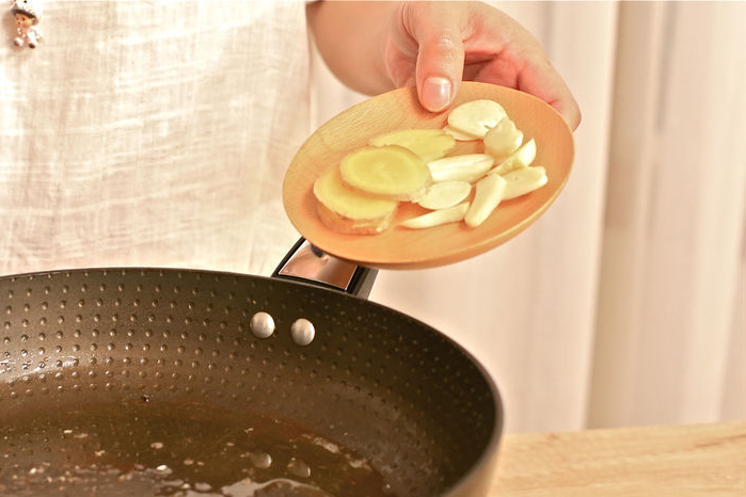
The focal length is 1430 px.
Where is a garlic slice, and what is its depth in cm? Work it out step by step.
Position in the image: (438, 217)
Edges: (400, 225), (467, 209)
Size in pixels = sqrt((467 - 400)**2 + (225 - 209)**2) = 69 px
True size ~ 3.4 cm
Distance = focal length * true size / size in pixels = 1430 * 3.4 / 69 = 70.5 cm
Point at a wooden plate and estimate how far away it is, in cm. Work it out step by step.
Position in the image: (438, 236)
Edges: (283, 202), (573, 154)
Size in pixels = sqrt((573 - 283)**2 + (202 - 154)**2) = 294 px
True size ~ 15.2 cm
Distance = focal length * true size / size in pixels = 1430 * 15.2 / 294 = 73.9 cm
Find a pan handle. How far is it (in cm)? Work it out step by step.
Position in the image: (324, 270)
Edges: (283, 258), (373, 283)
Size in pixels = sqrt((373 - 283)**2 + (283 - 258)**2) = 93 px
True size ~ 4.9 cm
Distance = focal length * true size / size in pixels = 1430 * 4.9 / 93 = 75.3 cm
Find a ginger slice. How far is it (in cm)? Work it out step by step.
Position in the image: (385, 172)
Edges: (339, 165), (429, 177)
Size in pixels = sqrt((429 - 339)**2 + (177 - 165)**2) = 91 px
True size ~ 4.5 cm
Distance = focal length * true size / size in pixels = 1430 * 4.5 / 91 = 70.7 cm
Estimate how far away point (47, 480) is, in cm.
64.7
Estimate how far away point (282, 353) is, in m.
0.747
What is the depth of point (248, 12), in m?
0.903
